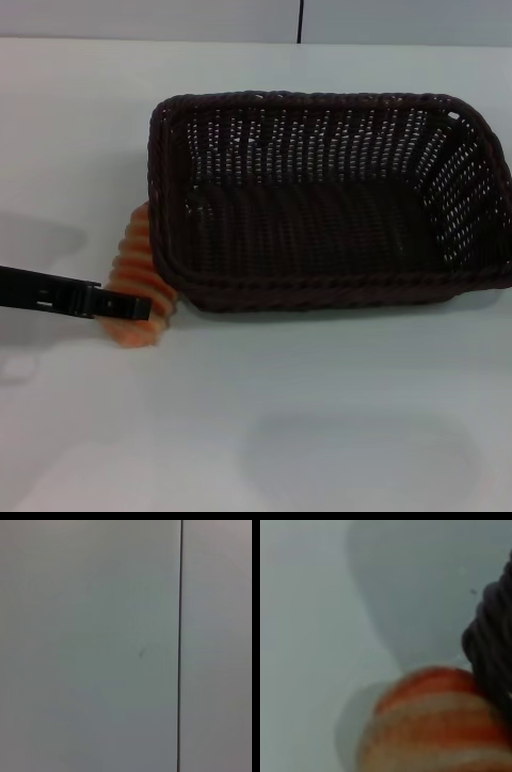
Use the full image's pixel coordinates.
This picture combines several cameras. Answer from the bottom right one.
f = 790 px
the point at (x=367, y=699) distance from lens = 303 millimeters.
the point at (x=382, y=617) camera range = 323 millimeters.
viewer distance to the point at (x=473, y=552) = 355 millimeters.
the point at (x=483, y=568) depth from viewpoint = 352 millimeters.
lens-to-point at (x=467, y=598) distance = 340 millimeters.
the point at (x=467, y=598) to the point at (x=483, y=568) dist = 20 millimeters.
